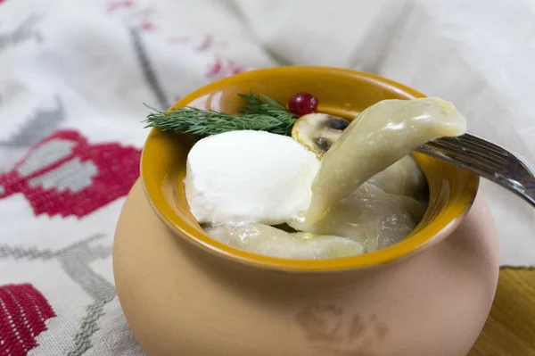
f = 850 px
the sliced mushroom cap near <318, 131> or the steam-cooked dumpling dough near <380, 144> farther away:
the sliced mushroom cap
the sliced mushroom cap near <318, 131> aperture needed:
0.02 metres
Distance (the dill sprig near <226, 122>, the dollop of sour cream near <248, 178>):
0.03 metres
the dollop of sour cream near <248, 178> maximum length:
0.04 metres
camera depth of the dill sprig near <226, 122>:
0.31 metres
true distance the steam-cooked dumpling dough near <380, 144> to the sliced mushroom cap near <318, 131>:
0.06 metres
